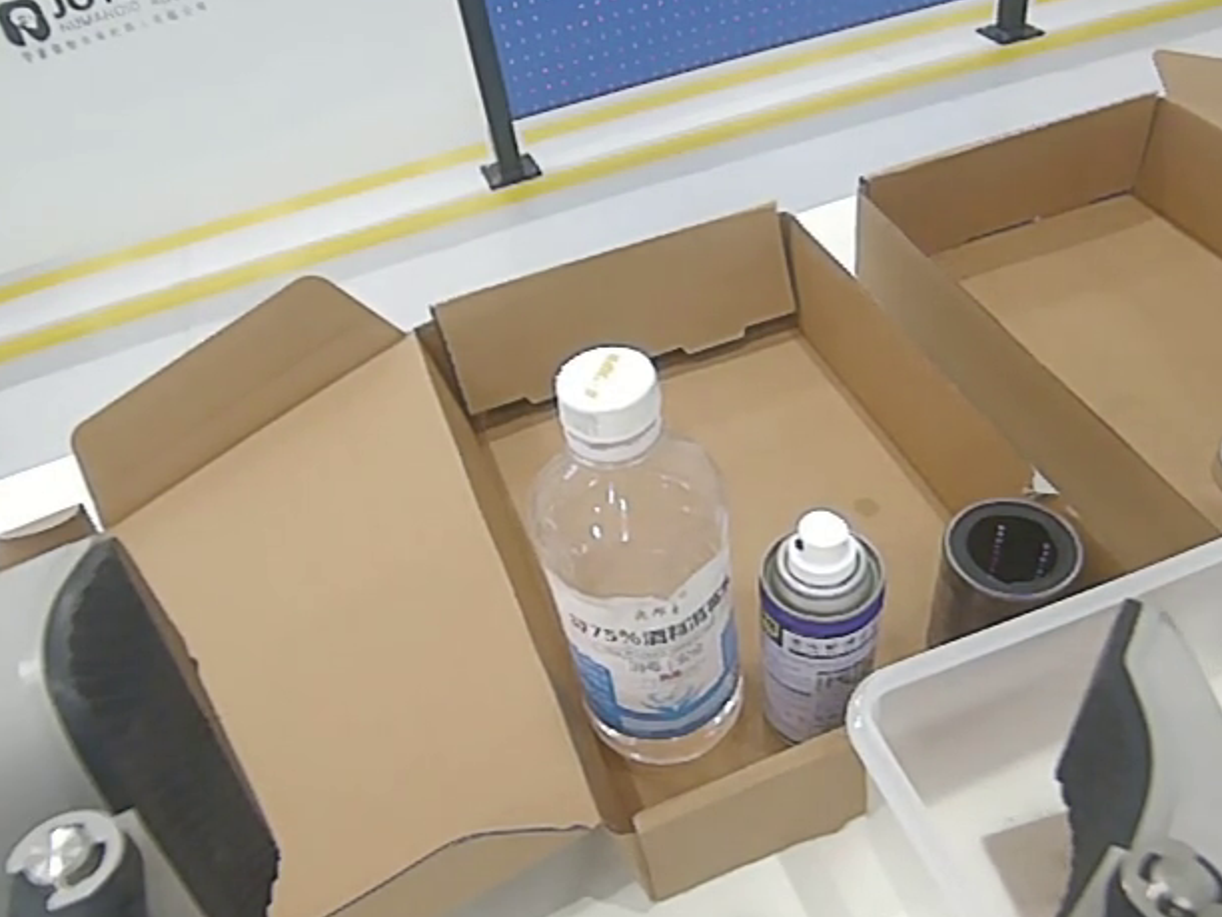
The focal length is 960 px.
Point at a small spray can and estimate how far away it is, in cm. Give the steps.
Location: (821, 576)
Edge pixels: (761, 626), (879, 626)
Size in pixels = 879 - 761 = 118 px
Real size ≈ 4.1 cm
Distance from the camera = focal length · real size / size in pixels = 960 · 4.1 / 118 = 33.4 cm
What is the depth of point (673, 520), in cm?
30.5
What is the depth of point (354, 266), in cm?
218.1
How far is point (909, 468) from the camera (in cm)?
48.7
